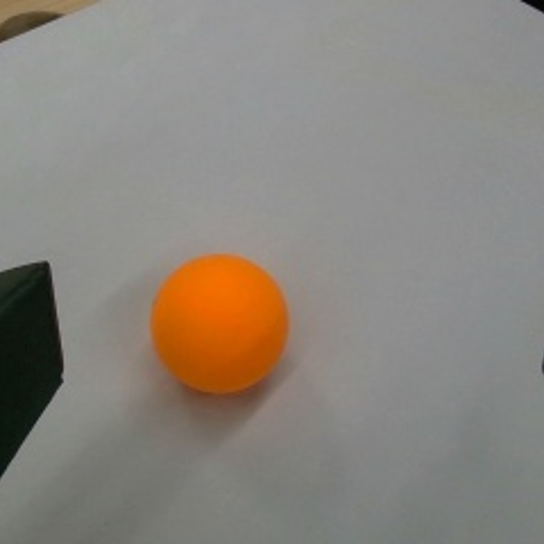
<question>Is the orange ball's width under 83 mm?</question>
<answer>yep</answer>
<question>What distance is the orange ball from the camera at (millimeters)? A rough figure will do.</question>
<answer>133</answer>
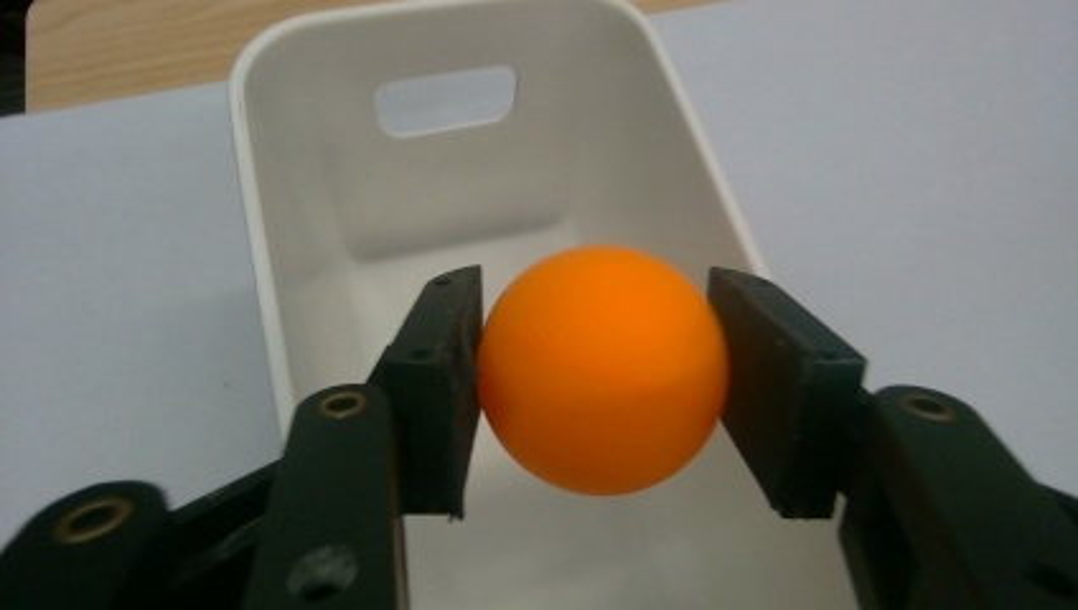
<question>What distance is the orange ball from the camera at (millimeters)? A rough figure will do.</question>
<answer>82</answer>
